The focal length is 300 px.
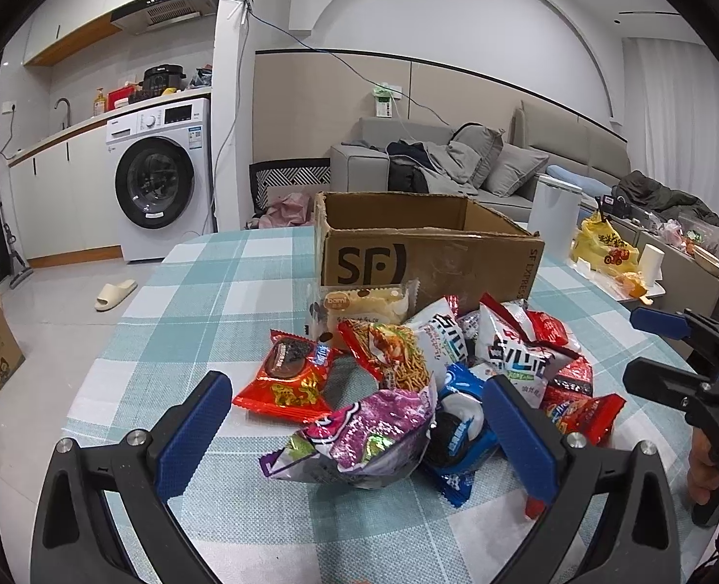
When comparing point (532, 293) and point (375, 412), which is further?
point (532, 293)

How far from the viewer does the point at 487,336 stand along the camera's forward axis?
186mm

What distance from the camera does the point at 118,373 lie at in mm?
202

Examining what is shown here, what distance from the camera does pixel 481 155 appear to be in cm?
154.8

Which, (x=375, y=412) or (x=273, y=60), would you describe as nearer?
(x=375, y=412)

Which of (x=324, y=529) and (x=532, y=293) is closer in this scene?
(x=324, y=529)

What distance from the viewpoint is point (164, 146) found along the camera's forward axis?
1.129 metres

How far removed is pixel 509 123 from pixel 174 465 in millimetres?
2795

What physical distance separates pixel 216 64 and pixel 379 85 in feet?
3.639

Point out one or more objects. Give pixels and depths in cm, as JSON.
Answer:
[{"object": "purple packet", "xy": [364, 430], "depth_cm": 13.0}, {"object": "red packet", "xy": [291, 376], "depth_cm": 19.4}, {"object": "yellow bag", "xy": [602, 246], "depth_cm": 69.9}, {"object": "blue cookie packet", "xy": [462, 435], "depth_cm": 14.3}, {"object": "checked tablecloth", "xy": [179, 323], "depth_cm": 27.8}, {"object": "washing machine", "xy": [164, 177], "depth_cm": 134.5}]

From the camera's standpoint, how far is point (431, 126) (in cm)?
182.5

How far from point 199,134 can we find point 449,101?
5.769ft

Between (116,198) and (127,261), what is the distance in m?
0.391

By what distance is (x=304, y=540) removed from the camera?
0.118 metres

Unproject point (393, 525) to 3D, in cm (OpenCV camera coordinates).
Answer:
(1.9, 13.1, 13.0)

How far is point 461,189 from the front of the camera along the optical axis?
1423mm

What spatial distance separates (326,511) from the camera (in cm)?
13.7

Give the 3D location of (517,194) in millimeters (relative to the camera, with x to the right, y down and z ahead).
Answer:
(1075, -653, 1752)
